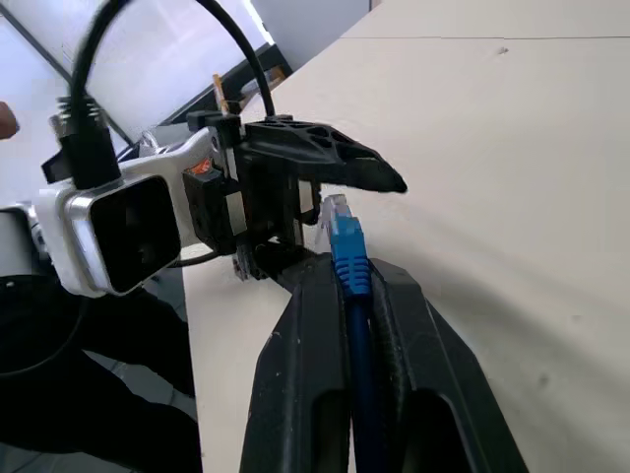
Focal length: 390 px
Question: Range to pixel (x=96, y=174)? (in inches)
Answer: Approximately 6.3 in

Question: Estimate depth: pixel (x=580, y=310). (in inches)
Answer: Approximately 6.2 in

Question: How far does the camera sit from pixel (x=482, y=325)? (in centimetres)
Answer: Approximately 17.6 cm

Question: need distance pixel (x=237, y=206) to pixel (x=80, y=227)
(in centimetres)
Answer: Approximately 6.6 cm

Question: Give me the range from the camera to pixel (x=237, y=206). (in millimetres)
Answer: Approximately 184 mm

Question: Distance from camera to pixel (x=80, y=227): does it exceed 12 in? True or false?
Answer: False

